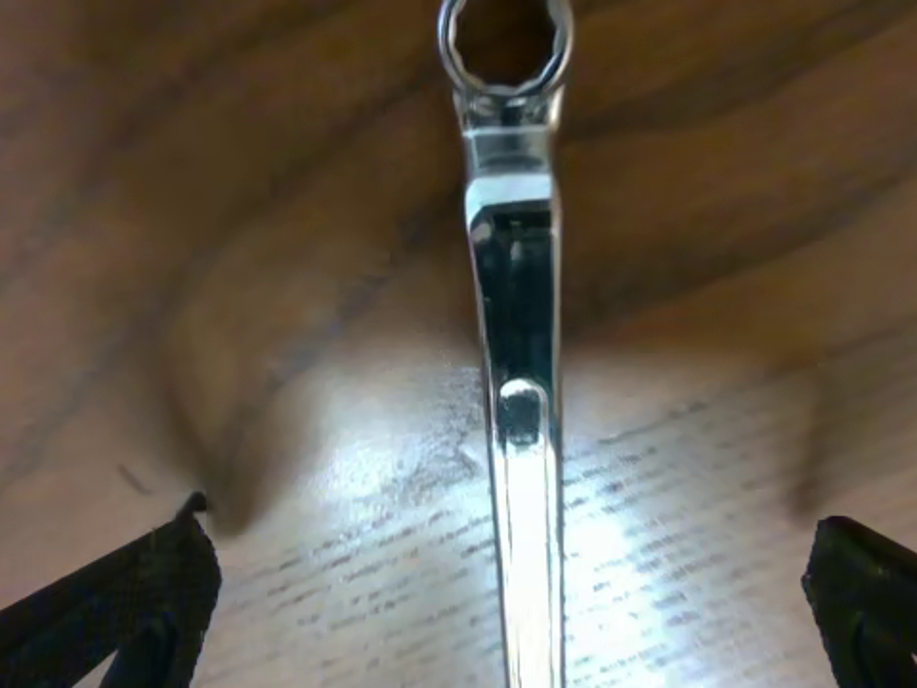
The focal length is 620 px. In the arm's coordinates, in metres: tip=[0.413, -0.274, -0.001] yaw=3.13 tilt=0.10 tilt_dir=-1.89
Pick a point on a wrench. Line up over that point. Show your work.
Wrench: pixel (512, 385)
Spot straight below the gripper: (504, 550)
Error right in the picture ≈ 0.001 m
Error up in the picture ≈ 0.029 m
Picture right, in the arm's axes = (cos(yaw), sin(yaw)) = (cos(3.13), sin(3.13)) = (-1.000, 0.012)
Picture up, in the arm's axes = (-sin(yaw), cos(yaw)) = (-0.012, -1.000)
Move = error right · picture right + error up · picture up = 0.001 · (-1.000, 0.012) + 0.029 · (-0.012, -1.000) = (-0.001, -0.029) m
Goal = tip + move = (0.413, -0.274) + (-0.001, -0.029) = (0.412, -0.303) m
Length of the move = √((-0.001)² + (-0.029)²) = 0.029 m
Already lined up (within 0.02 m)? 0.029 ≥ 0.02, so no
